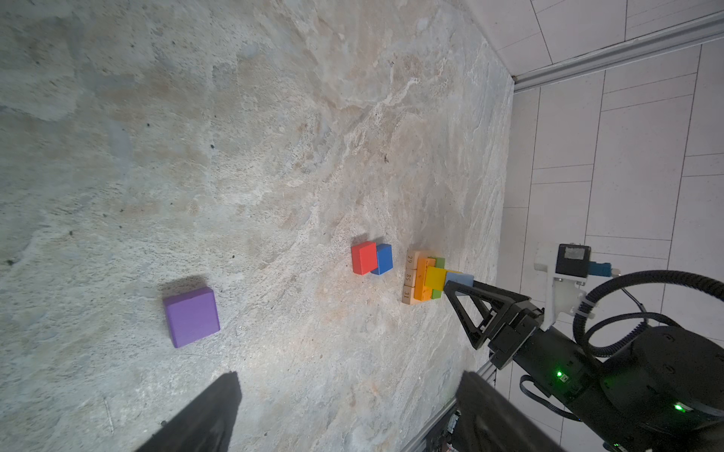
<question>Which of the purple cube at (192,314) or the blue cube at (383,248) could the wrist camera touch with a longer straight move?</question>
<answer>the blue cube</answer>
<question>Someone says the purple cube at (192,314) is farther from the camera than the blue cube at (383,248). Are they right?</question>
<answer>no</answer>
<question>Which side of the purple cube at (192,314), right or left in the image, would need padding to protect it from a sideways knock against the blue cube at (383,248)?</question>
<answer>right</answer>
